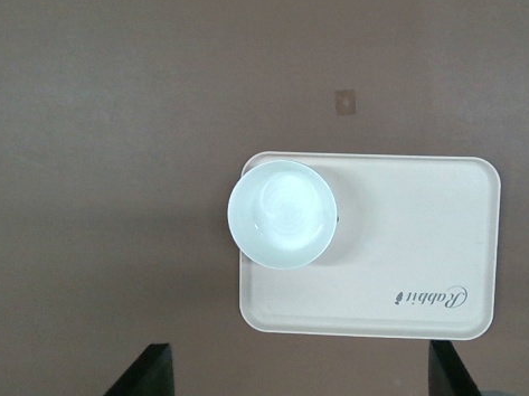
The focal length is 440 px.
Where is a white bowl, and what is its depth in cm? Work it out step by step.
Pixel: (283, 204)
Opposite edges: (228, 214), (337, 214)
Size in pixels = 337 - 228 = 109 px
Real size ~ 12.1 cm
Distance from the camera = focal length * real size / size in pixels = 440 * 12.1 / 109 = 48.8 cm
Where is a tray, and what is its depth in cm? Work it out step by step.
Pixel: (407, 265)
Opposite edges: (365, 336), (372, 156)
Size in pixels = sqrt((372 - 365)**2 + (336 - 156)**2) = 180 px
Real size ~ 22.0 cm
Distance from the camera = focal length * real size / size in pixels = 440 * 22.0 / 180 = 53.8 cm
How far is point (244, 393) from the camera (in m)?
0.543
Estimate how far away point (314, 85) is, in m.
0.513
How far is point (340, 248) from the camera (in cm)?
52.4
